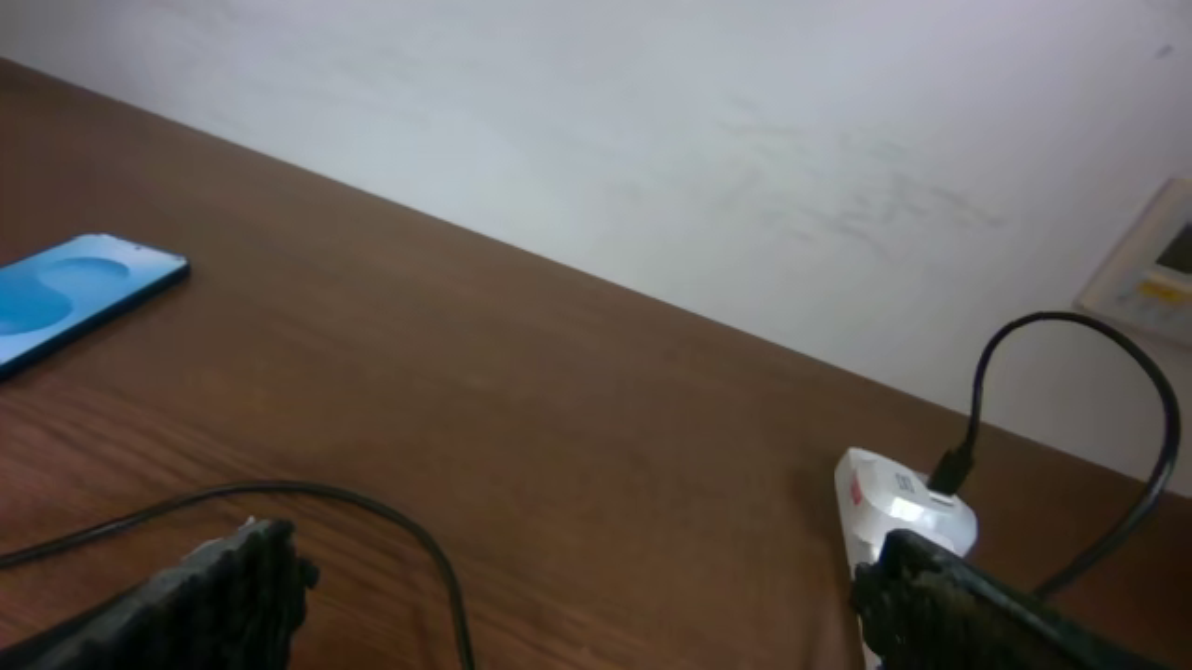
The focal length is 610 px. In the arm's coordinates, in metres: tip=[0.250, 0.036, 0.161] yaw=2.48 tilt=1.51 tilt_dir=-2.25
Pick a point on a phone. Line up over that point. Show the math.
Phone: at (77, 285)
Going straight down, the gripper lands: below the image
Error right in the image ≈ -0.289 m
Error up in the image ≈ 0.277 m
Image right, in the arm's axes = (cos(yaw), sin(yaw)) = (cos(2.48), sin(2.48)) = (-0.789, 0.614)
Image up, in the arm's axes = (-sin(yaw), cos(yaw)) = (-0.614, -0.789)
Move = error right × image right + error up × image up = -0.289 × (-0.789, 0.614) + 0.277 × (-0.614, -0.789) = (0.058, -0.396) m
Target = tip + move = (0.250, 0.036) + (0.058, -0.396) = (0.308, -0.360) m
Length of the move = √(0.058² + (-0.396)²) = 0.400 m
Lined up before the move (within 0.02 m)? 0.400 ≥ 0.02, so no
